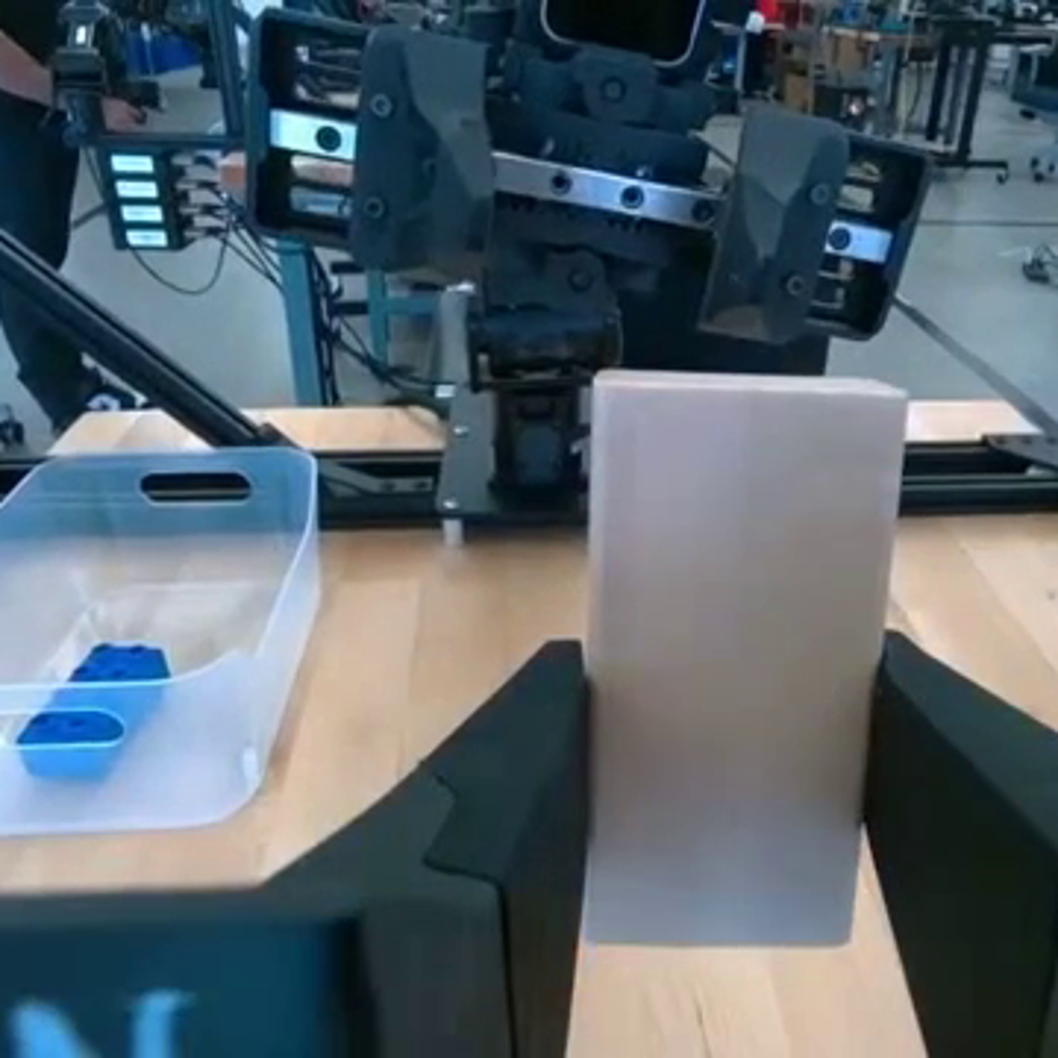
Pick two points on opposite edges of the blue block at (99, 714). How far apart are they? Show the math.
Physical size ≈ 3.0 cm
Edges: (68, 687), (127, 739)
Size in pixels = √((127 - 68)² + (739 - 687)²) = 79 px
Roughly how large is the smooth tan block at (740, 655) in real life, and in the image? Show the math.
Physical size ≈ 5.9 cm
Edges: (729, 944), (751, 377)
Size in pixels = √((751 - 729)² + (944 - 377)²) = 567 px
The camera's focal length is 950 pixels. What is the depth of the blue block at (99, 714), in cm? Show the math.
Distance = focal length · physical size / size in pixels = 950 · 3.0 / 79 = 36.1 cm
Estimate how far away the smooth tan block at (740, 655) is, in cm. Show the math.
Distance = focal length · physical size / size in pixels = 950 · 5.9 / 567 = 9.9 cm
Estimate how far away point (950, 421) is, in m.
0.74
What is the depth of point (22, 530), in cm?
46.5
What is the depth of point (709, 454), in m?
0.09
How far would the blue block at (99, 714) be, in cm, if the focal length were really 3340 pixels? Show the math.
Distance = focal length · physical size / size in pixels = 3340 · 3.0 / 79 = 126.8 cm
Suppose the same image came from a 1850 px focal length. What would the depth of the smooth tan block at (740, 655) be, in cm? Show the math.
Distance = focal length · physical size / size in pixels = 1850 · 5.9 / 567 = 19.3 cm
